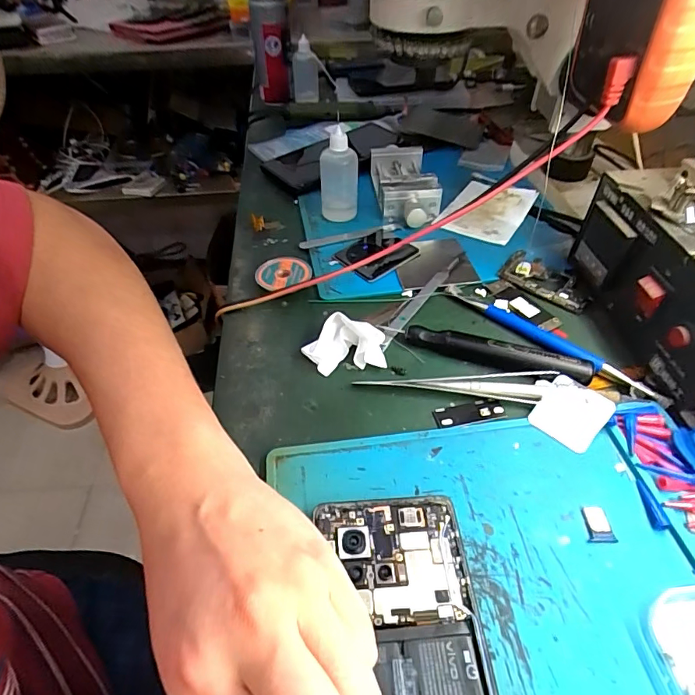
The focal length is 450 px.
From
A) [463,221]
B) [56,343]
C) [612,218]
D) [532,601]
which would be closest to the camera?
[532,601]

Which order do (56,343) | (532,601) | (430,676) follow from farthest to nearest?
(56,343) → (532,601) → (430,676)

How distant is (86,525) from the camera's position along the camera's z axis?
1007mm

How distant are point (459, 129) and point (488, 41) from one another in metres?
0.230

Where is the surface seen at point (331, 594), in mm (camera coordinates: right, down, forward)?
(-6, 95, 174)

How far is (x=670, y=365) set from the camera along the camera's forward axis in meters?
0.280

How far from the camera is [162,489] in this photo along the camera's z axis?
0.201 m

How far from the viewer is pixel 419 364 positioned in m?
0.325

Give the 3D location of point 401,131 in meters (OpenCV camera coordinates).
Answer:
(0.069, -0.277, 0.583)

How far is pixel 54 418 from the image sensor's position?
3.941 feet

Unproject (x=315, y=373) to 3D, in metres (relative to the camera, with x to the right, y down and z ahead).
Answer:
(-0.022, 0.018, 0.319)

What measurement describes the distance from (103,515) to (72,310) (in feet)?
3.107

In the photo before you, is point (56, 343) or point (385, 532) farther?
point (56, 343)

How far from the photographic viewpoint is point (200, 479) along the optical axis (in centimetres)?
20.2

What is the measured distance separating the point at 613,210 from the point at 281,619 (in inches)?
12.70

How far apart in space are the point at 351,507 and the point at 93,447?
3.651 ft

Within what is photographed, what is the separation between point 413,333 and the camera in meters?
0.329

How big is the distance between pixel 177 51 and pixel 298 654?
0.876 metres

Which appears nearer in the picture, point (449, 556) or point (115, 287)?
point (449, 556)

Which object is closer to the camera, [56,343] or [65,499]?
[56,343]

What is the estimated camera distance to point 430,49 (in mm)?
342

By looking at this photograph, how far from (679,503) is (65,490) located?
1.200 m

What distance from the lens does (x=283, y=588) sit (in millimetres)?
163
